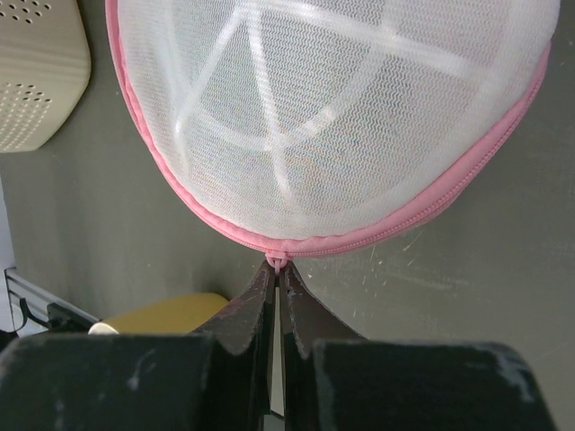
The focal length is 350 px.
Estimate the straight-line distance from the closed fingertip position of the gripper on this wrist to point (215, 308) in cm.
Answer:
17.0

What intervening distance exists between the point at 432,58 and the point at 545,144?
0.114 metres

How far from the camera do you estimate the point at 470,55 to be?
3.53 inches

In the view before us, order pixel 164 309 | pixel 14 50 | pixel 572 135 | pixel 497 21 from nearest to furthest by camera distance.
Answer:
1. pixel 497 21
2. pixel 572 135
3. pixel 164 309
4. pixel 14 50

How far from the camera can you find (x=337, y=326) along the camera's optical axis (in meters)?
0.080

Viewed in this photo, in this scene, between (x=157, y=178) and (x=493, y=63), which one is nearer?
(x=493, y=63)

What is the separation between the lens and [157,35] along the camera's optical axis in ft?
0.428

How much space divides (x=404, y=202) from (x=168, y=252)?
0.995 ft

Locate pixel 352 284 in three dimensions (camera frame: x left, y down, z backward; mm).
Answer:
(-45, 45, -241)

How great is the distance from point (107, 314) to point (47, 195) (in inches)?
8.11

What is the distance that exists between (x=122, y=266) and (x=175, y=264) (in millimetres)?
106

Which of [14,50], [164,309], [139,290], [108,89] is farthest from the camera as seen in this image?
[139,290]

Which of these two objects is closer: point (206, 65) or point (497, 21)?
point (497, 21)

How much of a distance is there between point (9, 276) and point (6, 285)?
0.026 meters

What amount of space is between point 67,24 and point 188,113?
331mm

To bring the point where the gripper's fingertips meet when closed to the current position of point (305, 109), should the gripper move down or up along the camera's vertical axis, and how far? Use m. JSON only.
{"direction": "up", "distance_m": 0.053}

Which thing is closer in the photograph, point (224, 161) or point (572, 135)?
point (224, 161)

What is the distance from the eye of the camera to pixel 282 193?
0.118 meters

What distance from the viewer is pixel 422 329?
0.713ft

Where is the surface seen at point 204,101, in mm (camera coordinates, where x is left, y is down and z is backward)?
(30, -42, -125)

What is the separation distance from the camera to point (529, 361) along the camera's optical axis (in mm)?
186

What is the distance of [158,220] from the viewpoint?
14.23 inches

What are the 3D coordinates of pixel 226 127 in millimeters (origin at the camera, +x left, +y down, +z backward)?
(21, -32, -123)

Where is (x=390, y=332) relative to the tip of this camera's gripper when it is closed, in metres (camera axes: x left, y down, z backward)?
(-0.071, 0.055, -0.081)

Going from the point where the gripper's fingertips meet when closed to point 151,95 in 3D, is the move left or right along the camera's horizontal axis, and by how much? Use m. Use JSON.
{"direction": "left", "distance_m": 0.051}

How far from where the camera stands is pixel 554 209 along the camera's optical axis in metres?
0.169

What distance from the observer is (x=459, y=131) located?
9.5 cm
